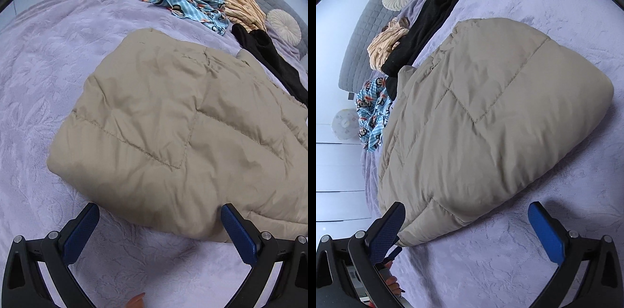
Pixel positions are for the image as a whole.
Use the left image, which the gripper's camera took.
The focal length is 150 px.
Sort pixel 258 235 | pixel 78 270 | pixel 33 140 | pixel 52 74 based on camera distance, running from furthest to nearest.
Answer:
pixel 52 74 > pixel 33 140 > pixel 78 270 > pixel 258 235

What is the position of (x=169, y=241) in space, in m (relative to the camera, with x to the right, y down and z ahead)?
(0.017, 0.095, 0.139)

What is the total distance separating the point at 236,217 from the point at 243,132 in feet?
0.297

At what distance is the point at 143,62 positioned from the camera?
0.433 feet

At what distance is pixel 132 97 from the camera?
0.123m

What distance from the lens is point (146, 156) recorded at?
118mm

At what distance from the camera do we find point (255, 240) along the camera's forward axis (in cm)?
5.7

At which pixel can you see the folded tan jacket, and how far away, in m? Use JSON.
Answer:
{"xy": [182, 132], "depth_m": 0.125}

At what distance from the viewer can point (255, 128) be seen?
134mm

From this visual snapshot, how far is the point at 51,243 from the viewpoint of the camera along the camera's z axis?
52mm

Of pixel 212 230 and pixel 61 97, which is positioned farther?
pixel 61 97

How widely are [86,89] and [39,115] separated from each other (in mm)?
75

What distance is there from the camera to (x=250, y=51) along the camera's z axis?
27.7 cm

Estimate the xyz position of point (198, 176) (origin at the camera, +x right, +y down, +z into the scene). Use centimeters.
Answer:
(3.8, 1.9, 12.0)

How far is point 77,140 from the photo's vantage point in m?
0.108

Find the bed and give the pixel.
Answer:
[27, 118]

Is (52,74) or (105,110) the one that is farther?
(52,74)

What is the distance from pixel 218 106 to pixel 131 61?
10.0 cm

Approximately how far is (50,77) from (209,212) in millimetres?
255
